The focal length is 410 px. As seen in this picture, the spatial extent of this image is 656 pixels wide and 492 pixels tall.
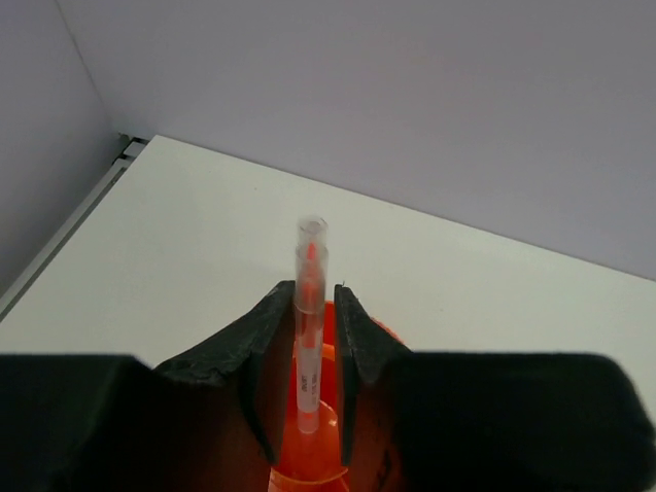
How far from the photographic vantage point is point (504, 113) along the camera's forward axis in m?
0.317

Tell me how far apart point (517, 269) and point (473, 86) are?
19.0cm

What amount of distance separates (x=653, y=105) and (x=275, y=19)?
28.0cm

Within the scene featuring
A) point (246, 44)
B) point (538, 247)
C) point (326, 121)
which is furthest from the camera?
point (538, 247)

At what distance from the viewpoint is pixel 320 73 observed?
0.339 metres

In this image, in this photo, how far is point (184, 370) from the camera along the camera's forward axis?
71 millimetres

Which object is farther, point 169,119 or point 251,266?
point 169,119

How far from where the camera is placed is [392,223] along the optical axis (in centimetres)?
42.1

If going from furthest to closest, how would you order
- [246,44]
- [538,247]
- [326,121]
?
1. [538,247]
2. [326,121]
3. [246,44]

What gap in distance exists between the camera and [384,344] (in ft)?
0.295

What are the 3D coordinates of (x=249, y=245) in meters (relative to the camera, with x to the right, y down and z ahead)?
(-0.076, -0.001, 0.391)

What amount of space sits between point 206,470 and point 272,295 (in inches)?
2.83

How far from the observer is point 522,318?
372 millimetres

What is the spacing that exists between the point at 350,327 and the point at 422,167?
311 millimetres

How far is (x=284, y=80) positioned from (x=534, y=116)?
0.208 meters

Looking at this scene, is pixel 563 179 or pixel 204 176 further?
pixel 204 176

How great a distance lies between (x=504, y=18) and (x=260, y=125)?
234 millimetres

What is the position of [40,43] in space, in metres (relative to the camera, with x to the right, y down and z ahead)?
(-0.253, -0.178, 0.355)

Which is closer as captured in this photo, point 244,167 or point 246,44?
point 246,44

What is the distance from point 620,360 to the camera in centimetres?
35.6

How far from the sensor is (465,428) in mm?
31

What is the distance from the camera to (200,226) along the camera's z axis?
0.399 m

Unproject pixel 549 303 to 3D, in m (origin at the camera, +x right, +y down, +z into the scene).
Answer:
(0.212, 0.055, 0.384)
